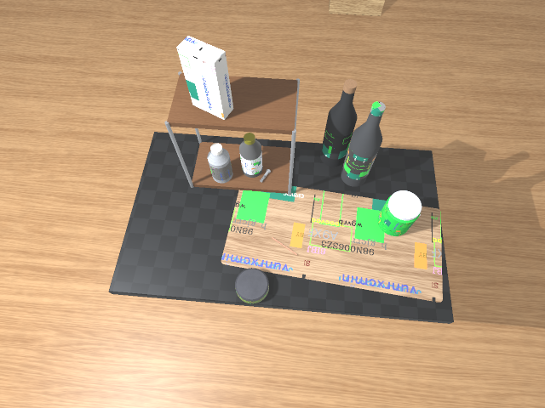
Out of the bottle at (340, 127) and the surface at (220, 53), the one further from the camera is the bottle at (340, 127).
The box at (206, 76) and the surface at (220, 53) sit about fifty-nine millimetres from each other.
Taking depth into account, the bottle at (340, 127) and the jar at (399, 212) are two hundred sixty-three millimetres apart.
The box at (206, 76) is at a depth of seven hundred thirty-eight millimetres.
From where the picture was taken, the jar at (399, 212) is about nine hundred twenty-six millimetres away.
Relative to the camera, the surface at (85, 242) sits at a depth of one thousand nine hundred seventy millimetres.
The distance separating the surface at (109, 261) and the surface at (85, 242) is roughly one hundred seventy-nine millimetres.
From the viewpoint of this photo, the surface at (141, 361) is one thousand seven hundred six millimetres away.
